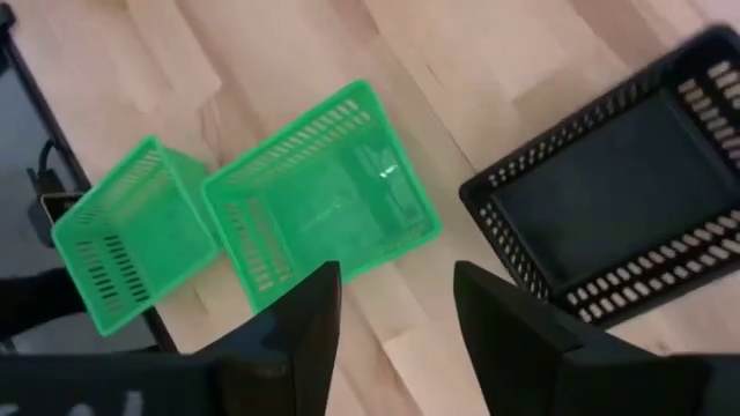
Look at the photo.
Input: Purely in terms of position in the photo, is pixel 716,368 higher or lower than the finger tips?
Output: Lower
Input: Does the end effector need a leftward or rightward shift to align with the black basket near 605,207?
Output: right
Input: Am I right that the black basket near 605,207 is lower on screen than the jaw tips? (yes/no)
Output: No
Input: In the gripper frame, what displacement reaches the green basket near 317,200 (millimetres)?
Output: left by 52 / down by 47 / forward by 202
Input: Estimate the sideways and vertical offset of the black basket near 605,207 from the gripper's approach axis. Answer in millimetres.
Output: right by 150 / down by 30
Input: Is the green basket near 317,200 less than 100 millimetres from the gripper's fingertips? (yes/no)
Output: No
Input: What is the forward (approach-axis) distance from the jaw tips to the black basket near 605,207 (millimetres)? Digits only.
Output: 138
